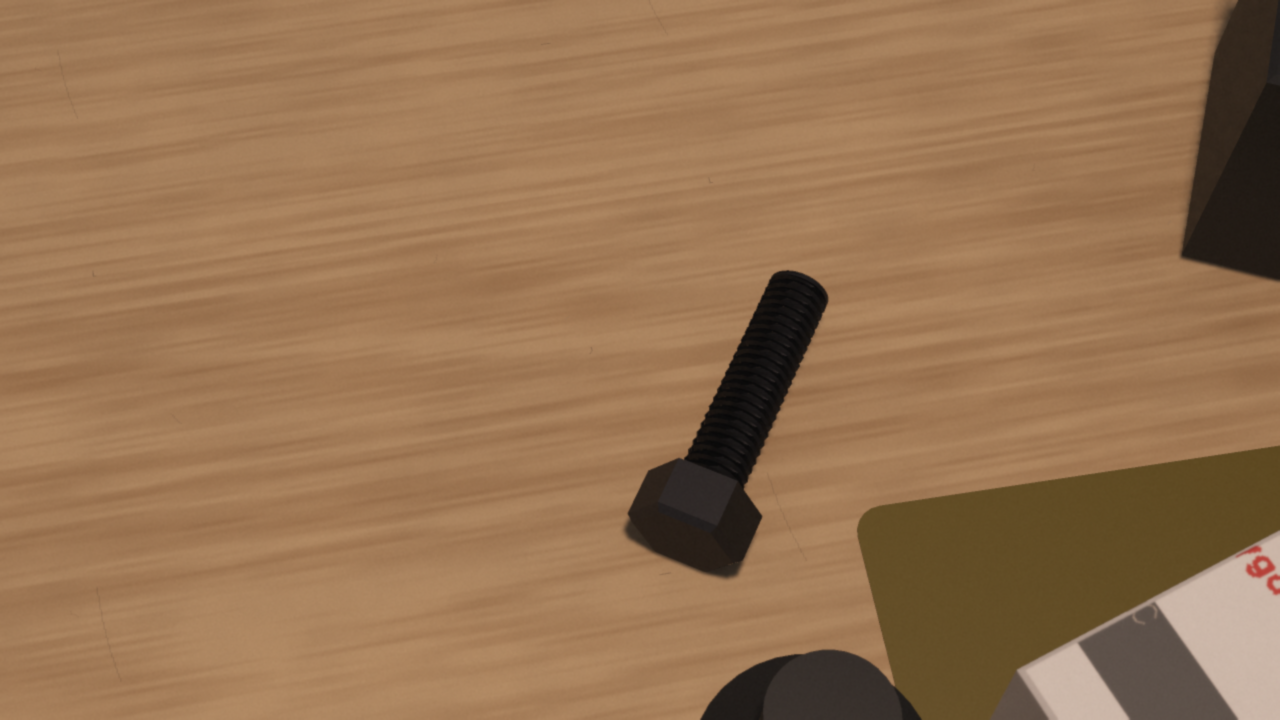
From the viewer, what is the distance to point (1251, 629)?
281 millimetres

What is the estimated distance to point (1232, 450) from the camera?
60.2 cm

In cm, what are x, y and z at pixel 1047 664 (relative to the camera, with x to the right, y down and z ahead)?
(5.7, 4.3, 27.8)

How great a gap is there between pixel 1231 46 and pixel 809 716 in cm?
32.0

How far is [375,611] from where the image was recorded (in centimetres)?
56.8

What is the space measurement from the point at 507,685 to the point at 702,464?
8.4 cm

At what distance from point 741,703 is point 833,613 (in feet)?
0.407

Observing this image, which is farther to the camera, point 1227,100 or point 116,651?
point 1227,100

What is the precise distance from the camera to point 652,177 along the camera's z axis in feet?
2.120

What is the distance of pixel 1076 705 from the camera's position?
275mm

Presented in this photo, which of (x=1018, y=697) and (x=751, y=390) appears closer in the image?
(x=1018, y=697)

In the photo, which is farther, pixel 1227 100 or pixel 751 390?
pixel 1227 100

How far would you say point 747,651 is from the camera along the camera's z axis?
1.856ft

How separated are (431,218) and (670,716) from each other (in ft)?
0.600

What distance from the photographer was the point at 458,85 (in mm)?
662

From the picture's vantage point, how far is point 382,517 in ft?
1.913

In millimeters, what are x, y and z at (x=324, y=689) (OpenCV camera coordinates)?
(-89, 93, 556)

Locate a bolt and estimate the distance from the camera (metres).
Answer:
[731,436], 0.573 metres
